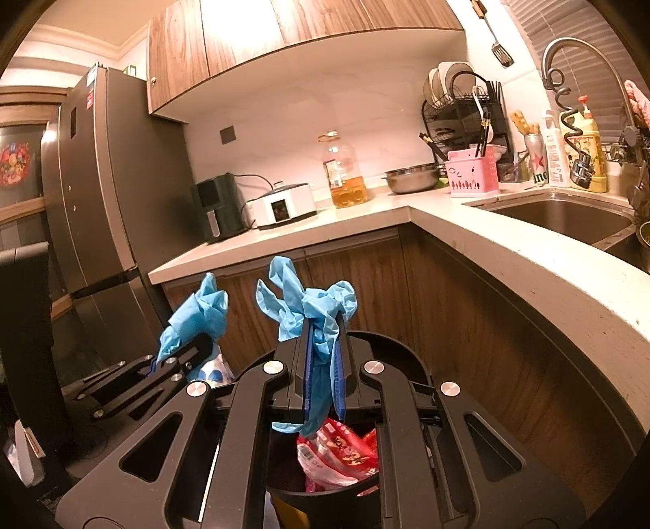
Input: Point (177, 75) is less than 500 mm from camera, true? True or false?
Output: false
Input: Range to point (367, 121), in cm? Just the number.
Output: 111.6
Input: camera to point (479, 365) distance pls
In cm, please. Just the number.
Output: 37.7
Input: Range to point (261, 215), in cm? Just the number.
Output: 99.3
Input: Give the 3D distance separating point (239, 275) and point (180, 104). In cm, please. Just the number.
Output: 91.4
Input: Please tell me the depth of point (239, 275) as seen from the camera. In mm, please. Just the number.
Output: 801
